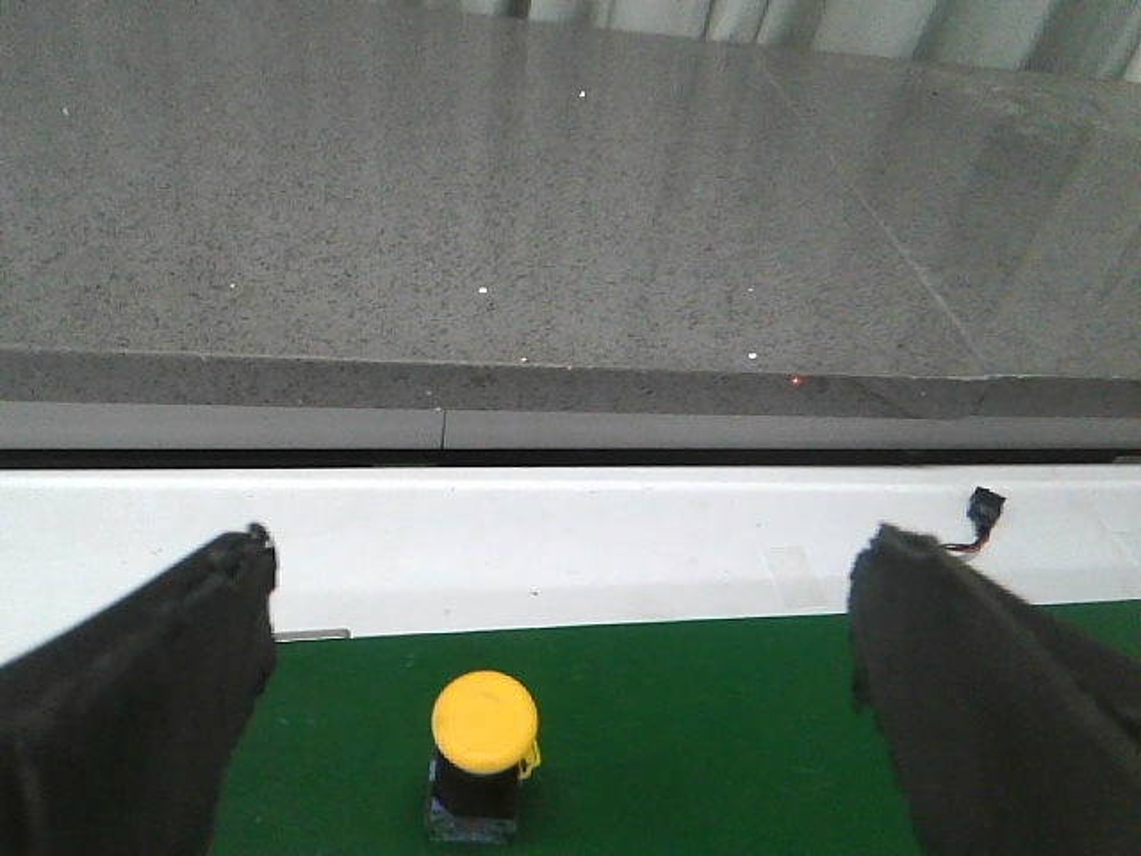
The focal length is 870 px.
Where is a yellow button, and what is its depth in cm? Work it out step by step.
Pixel: (485, 714)
Edge pixels: (432, 722), (537, 722)
Size in pixels = 537 − 432 = 105 px
Physical size ≈ 3.8 cm
Depth = focal length × physical size ÷ size in pixels = 870 × 3.8 ÷ 105 = 31.5 cm
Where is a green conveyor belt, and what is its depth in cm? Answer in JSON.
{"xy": [696, 735], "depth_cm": 40.2}
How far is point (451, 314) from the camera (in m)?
0.570
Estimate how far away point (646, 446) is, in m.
0.624
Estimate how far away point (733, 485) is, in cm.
62.4
